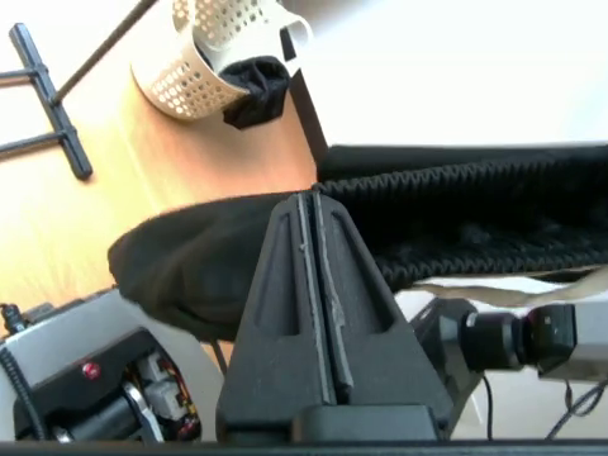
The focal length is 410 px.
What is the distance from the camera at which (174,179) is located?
4.204 ft

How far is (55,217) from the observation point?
99.2 cm

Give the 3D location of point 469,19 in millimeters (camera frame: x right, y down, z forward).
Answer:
(521, -661, 1341)

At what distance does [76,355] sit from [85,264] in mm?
347

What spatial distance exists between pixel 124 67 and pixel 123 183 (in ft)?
1.177

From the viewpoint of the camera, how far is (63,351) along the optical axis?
2.408 feet

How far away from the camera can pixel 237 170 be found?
1.498 metres

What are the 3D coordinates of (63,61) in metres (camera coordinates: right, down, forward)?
(-0.644, -0.447, 1.065)

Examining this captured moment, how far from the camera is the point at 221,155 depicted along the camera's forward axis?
144.9 cm

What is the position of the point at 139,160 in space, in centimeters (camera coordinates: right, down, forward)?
(-48.8, -20.1, 120.0)

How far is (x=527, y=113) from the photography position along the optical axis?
1360 mm

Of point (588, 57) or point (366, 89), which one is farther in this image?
point (366, 89)

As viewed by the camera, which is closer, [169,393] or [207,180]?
[169,393]

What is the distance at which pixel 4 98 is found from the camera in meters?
0.940

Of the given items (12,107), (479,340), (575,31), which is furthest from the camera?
(575,31)

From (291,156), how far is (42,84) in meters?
0.970

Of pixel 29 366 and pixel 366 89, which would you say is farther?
pixel 366 89

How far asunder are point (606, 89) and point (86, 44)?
4.880 ft

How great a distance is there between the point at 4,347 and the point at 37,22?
848 millimetres

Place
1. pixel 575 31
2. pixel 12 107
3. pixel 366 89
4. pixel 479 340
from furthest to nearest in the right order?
pixel 366 89, pixel 575 31, pixel 12 107, pixel 479 340

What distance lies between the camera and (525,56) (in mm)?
1306

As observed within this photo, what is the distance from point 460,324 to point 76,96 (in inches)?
42.57

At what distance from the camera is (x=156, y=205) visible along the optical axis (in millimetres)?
1219
